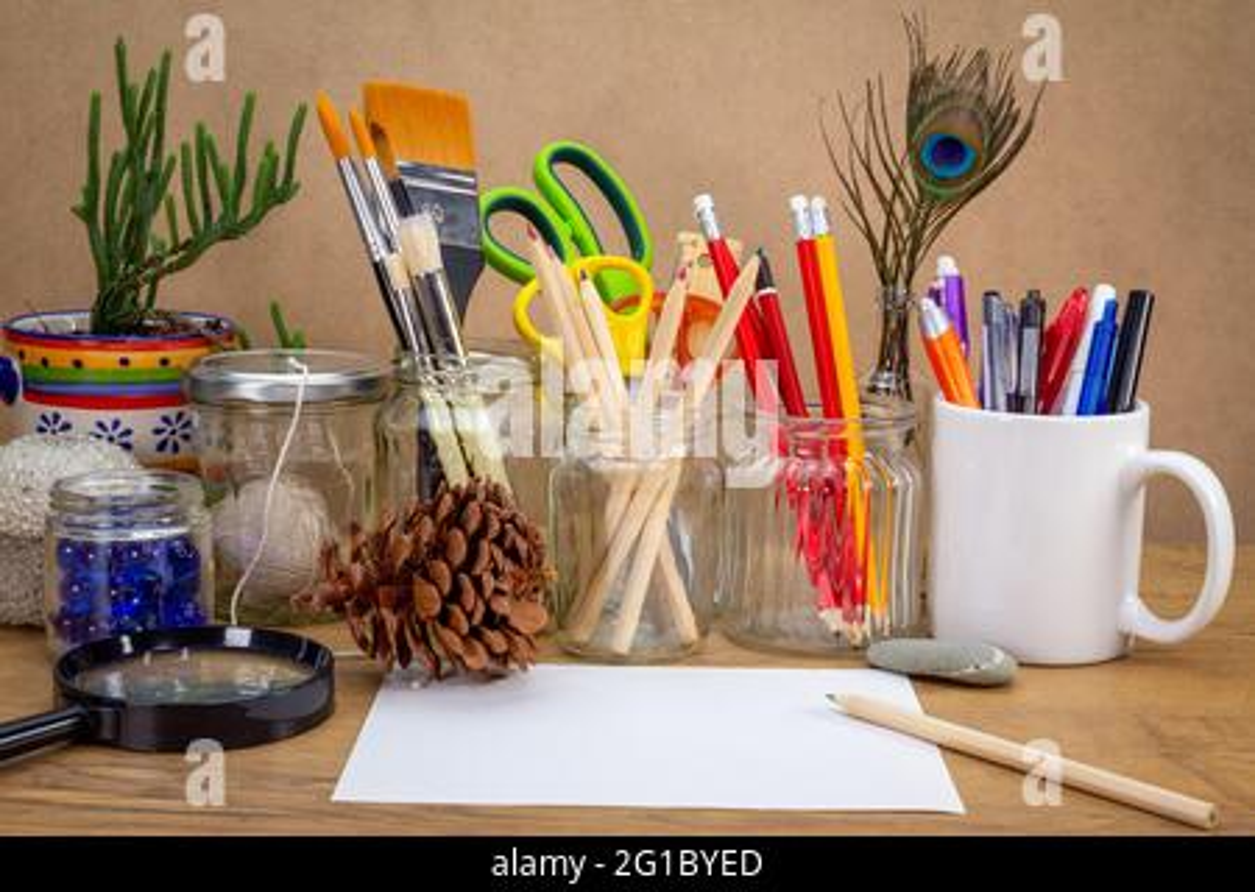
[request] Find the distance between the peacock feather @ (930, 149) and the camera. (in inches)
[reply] Depth: 46.2in.
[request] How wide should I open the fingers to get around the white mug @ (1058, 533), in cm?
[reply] I'd say 11.9cm.
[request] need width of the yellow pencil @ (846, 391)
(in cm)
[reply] The yellow pencil @ (846, 391): about 0.7cm.
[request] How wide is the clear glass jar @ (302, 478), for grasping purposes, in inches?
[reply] I'd put it at 2.8in.
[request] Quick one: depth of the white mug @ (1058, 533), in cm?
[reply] The white mug @ (1058, 533) sits about 110.8cm away.
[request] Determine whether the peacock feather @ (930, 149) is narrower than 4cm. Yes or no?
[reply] no
